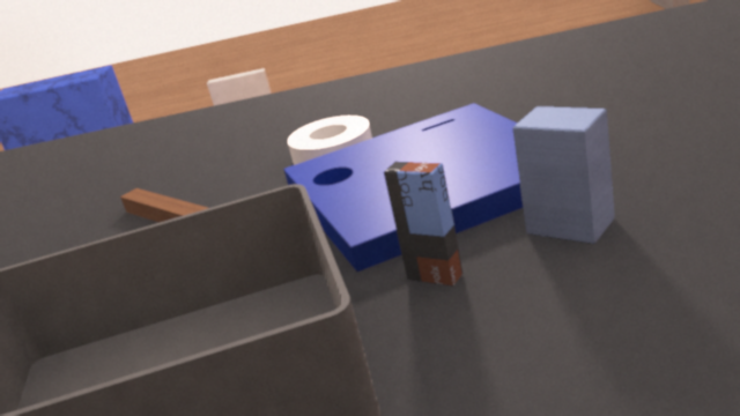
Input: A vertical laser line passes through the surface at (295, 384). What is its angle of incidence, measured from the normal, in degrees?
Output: 90 degrees
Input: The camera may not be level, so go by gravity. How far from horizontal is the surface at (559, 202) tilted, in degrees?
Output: 90 degrees
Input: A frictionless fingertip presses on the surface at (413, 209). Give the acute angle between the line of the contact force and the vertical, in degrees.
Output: 90 degrees
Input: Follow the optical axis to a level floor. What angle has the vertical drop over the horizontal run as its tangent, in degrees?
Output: 26 degrees
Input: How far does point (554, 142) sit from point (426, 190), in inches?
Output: 2.9 in
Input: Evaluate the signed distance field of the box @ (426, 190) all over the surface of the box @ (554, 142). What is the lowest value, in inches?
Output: 2.0 in
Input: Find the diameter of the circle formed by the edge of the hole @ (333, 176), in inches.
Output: 1.1 in
